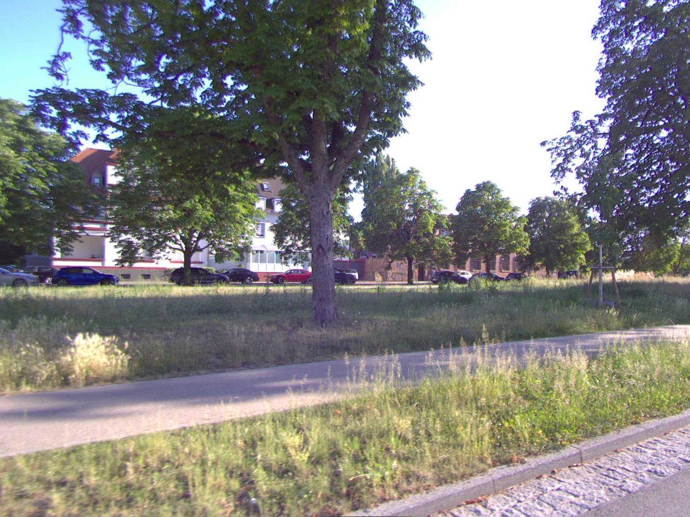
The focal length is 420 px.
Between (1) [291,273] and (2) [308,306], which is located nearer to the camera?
(2) [308,306]

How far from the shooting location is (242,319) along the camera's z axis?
8.06 metres

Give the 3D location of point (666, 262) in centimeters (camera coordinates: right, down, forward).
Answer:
(5033, 63, 6347)

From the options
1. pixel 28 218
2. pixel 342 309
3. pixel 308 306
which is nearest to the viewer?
pixel 342 309

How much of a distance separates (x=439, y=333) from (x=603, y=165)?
8.54 metres

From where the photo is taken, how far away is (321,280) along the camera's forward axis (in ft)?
28.3

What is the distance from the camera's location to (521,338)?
25.7ft

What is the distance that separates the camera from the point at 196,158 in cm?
1066

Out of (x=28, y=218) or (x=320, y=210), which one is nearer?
(x=320, y=210)

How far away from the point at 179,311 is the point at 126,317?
1.74 meters

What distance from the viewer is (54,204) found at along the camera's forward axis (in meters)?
31.0

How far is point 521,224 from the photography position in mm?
49499

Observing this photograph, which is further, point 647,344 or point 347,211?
point 347,211

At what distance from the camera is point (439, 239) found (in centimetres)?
3704

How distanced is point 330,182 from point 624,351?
5.94 metres

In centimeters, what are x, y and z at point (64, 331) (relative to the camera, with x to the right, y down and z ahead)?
(-385, 98, 611)

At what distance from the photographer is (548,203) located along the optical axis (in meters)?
48.3

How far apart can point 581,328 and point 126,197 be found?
97.5ft

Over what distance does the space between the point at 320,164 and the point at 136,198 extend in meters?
23.8

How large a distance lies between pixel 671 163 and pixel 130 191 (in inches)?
1195

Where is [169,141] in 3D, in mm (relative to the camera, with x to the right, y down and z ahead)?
(-3720, -2397, 9307)

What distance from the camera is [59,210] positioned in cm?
3136

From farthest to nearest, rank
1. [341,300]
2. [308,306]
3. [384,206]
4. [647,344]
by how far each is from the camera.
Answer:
[384,206], [341,300], [308,306], [647,344]
